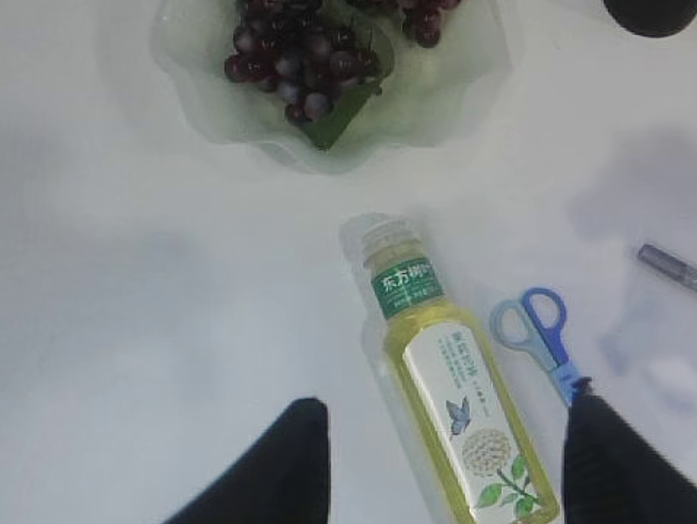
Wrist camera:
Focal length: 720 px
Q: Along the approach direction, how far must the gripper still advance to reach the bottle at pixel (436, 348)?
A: 27.4 centimetres
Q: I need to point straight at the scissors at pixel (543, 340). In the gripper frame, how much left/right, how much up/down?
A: right: 6.9 centimetres; down: 15.4 centimetres
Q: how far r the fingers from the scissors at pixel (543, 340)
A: 37.4 centimetres
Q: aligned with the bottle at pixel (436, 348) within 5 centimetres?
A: no
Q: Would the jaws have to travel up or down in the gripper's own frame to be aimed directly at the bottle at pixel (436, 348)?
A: down
